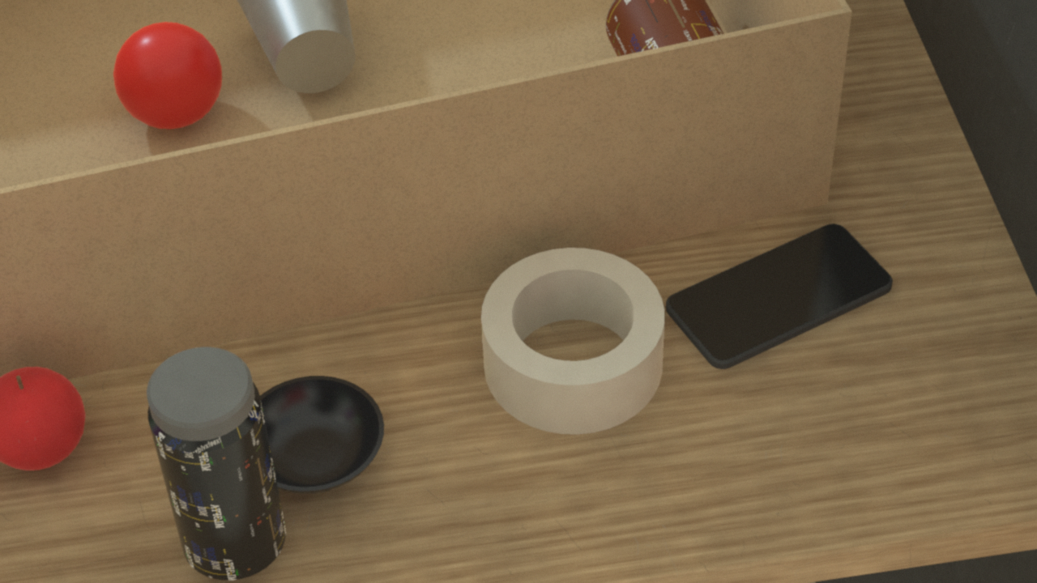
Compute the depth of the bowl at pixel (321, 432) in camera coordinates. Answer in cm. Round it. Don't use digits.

One hundred twenty-three centimetres

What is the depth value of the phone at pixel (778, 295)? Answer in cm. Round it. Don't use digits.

One hundred twenty-nine centimetres

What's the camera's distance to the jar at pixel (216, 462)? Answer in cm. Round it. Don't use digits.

One hundred seven centimetres

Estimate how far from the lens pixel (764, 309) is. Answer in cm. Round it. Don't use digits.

One hundred twenty-eight centimetres

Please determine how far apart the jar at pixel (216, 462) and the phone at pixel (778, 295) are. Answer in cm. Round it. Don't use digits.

Forty-one centimetres

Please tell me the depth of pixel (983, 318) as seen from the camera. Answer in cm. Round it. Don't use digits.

One hundred twenty-eight centimetres

